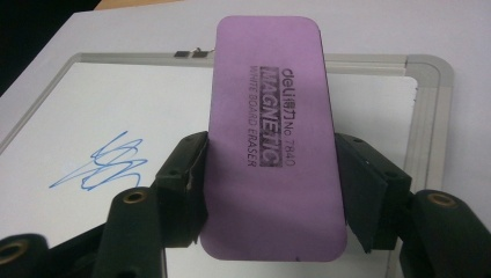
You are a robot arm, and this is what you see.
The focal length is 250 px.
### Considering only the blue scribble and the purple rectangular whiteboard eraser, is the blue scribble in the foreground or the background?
The background

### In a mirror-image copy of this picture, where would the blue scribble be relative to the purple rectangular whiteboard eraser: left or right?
Right

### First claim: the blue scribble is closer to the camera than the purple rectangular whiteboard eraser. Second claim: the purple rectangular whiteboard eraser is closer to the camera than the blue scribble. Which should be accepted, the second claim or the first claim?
The second claim

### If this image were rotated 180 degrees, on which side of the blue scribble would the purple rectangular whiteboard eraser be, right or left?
Left

